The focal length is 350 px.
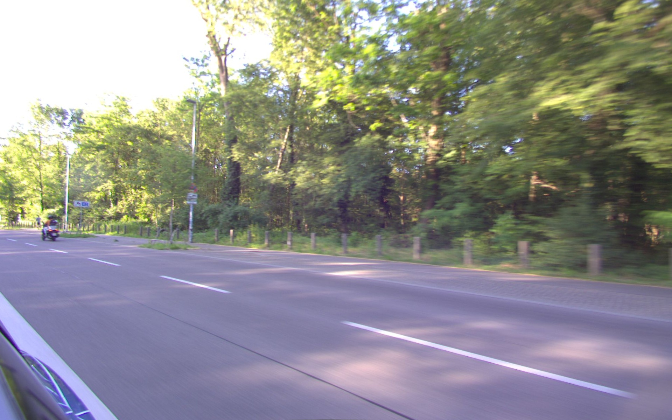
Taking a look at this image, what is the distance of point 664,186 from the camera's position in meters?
14.0

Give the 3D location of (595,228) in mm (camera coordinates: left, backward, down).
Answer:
(-7137, -9429, 506)

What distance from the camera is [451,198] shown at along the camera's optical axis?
51.0 feet

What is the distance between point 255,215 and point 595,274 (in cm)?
1907

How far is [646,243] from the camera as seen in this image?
12.3 metres

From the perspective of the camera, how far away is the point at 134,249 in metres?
17.2

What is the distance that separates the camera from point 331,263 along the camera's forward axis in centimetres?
1160

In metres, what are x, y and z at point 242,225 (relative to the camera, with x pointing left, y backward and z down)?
(5.70, -22.36, 1.07)

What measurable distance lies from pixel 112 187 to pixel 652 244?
4736cm

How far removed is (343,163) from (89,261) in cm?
1278

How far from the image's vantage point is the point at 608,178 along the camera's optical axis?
1093cm

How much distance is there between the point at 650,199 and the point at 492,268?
7066 millimetres

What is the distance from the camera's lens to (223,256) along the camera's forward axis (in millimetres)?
13903

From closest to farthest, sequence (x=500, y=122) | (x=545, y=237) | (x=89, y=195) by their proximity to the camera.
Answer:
(x=500, y=122) → (x=545, y=237) → (x=89, y=195)

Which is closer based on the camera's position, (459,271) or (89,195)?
(459,271)

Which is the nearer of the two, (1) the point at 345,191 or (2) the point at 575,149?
(2) the point at 575,149

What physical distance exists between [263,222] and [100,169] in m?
30.1

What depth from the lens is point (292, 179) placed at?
2550 cm

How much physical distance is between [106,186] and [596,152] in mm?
45667

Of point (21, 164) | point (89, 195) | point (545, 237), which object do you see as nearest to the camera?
point (545, 237)

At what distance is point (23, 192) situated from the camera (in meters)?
47.2

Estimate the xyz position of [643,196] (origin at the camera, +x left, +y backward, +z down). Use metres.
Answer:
(-11.39, -12.74, -0.43)

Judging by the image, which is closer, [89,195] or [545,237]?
[545,237]
